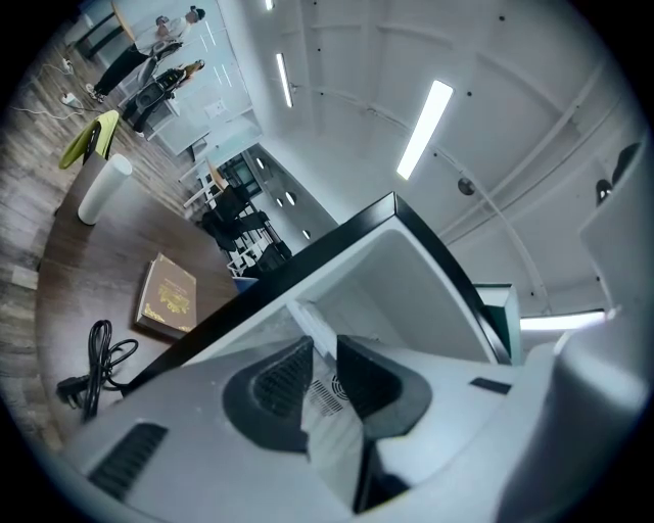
Prompt: How far would I have to move to get from the point at column 195, row 274 to the point at column 401, row 144 in a straight line? Give it in meters.
Response: 2.70 m.

Prompt: Roughly how far is the point at column 440, row 161 from the point at column 294, row 220 in the actual scene? Give it in meters.
Response: 3.27 m.

Prompt: Is the point at column 195, row 274 less than 0.25 m from the camera? True or false?
Response: False.

Prompt: Distance from camera: which is greater, the point at column 440, row 161 or the point at column 325, row 307?
Response: The point at column 440, row 161.

